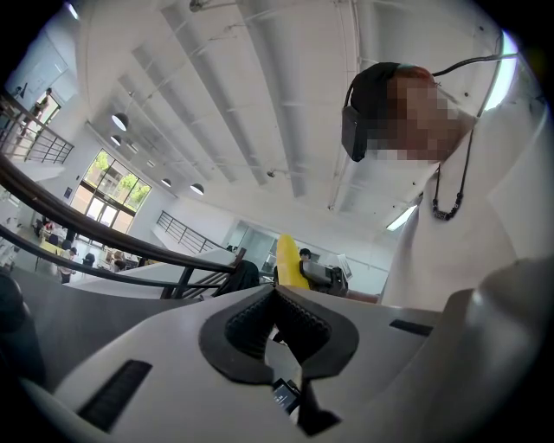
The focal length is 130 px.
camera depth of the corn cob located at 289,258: 22.2 centimetres
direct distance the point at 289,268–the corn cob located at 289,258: 2.0 centimetres
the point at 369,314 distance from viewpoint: 5.5 centimetres
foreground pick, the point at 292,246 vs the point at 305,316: the point at 305,316
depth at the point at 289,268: 20.7 centimetres
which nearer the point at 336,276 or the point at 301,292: the point at 301,292
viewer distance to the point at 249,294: 8.8 centimetres
